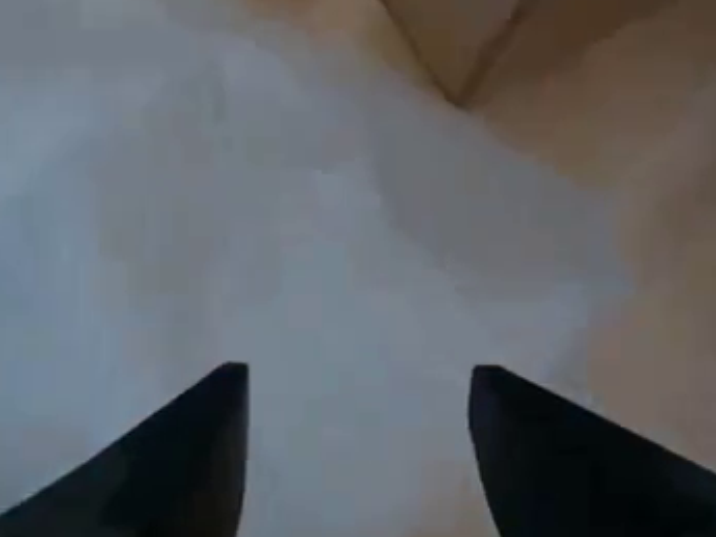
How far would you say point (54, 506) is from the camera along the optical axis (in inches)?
2.30

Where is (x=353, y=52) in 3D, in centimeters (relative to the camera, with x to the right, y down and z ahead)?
(-0.3, -10.3, 32.2)

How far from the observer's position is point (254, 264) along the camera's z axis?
30.1 centimetres

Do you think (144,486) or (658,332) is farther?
(658,332)

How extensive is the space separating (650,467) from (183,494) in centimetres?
4.8

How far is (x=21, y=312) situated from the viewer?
11.08 inches

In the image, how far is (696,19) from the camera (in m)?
0.352

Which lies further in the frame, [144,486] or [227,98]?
[227,98]

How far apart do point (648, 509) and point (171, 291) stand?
0.255m

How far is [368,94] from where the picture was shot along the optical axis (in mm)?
320

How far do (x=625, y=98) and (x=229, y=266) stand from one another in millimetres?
209

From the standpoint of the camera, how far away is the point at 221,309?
0.971 feet

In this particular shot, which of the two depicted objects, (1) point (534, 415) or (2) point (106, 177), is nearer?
(1) point (534, 415)

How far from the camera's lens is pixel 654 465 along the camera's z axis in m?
0.074

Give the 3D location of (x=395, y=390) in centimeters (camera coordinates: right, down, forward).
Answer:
(1.6, 5.5, 30.4)

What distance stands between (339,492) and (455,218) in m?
0.135

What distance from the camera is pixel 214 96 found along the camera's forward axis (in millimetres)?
308

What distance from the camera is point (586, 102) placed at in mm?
337

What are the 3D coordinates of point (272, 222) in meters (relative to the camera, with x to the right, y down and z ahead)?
(-0.040, -0.021, 0.305)

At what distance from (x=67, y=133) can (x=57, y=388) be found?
0.377 ft

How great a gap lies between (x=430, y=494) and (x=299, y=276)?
0.370 feet
